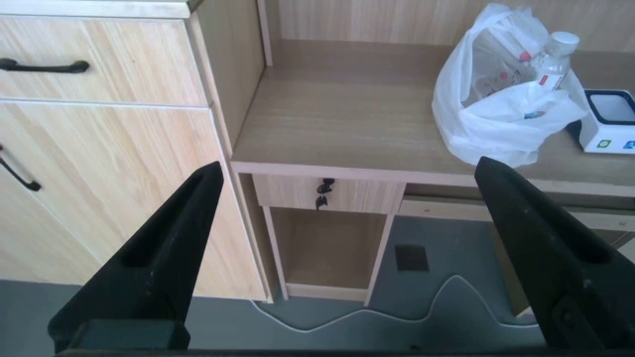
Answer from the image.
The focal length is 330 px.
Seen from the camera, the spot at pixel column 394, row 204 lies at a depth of 61.5 cm.
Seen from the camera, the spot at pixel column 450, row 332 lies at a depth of 96.1 cm.
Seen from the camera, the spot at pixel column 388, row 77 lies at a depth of 69.2 cm.
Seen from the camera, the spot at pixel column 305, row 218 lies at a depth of 106.8 cm.
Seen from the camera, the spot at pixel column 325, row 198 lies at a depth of 58.5 cm.
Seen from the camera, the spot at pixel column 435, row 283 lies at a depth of 104.2 cm.
